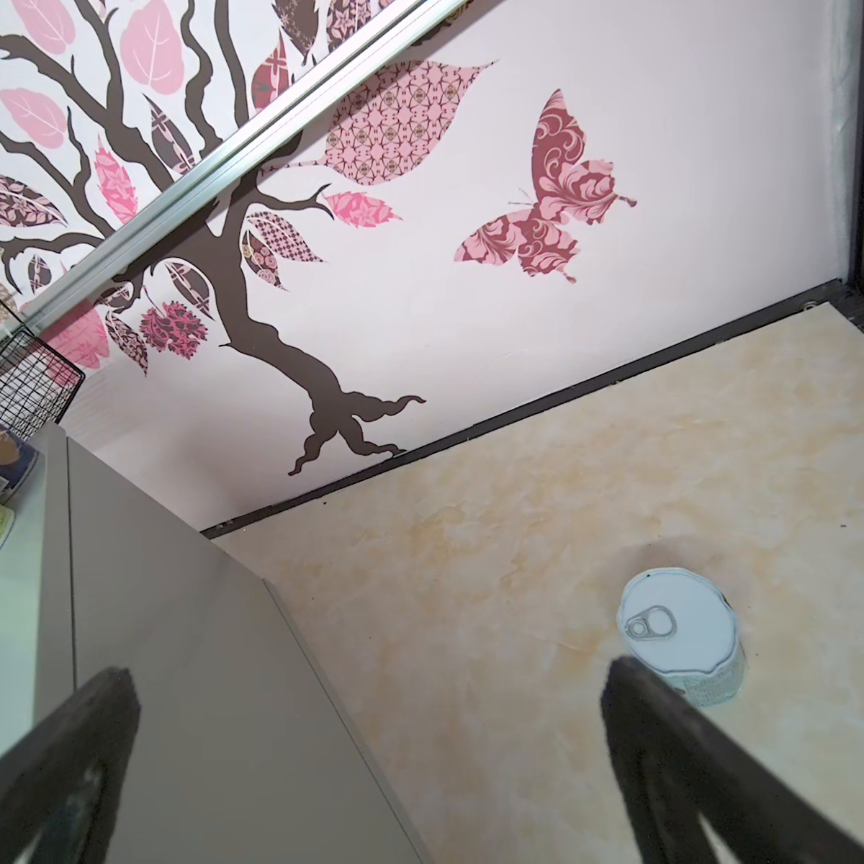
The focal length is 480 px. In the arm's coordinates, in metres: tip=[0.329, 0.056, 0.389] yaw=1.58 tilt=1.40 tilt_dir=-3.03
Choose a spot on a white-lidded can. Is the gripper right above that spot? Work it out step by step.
White-lidded can: at (676, 636)
Where the gripper would land: below the picture
Offset right in the picture ~ 0.067 m
Offset up in the picture ~ 0.129 m
Picture right, in the arm's axes = (cos(yaw), sin(yaw)) = (cos(1.58), sin(1.58)) = (-0.009, 1.000)
Picture up, in the arm's axes = (-sin(yaw), cos(yaw)) = (-1.000, -0.009)
Move = offset right * picture right + offset up * picture up = 0.067 * (-0.009, 1.000) + 0.129 * (-1.000, -0.009) = (-0.130, 0.066) m
Target = tip + move = (0.329, 0.056) + (-0.130, 0.066) = (0.199, 0.122) m
Distance to move = sqrt((-0.130)**2 + 0.066**2) = 0.146 m
Lined up (within 0.02 m)? 0.146 >= 0.02, so no
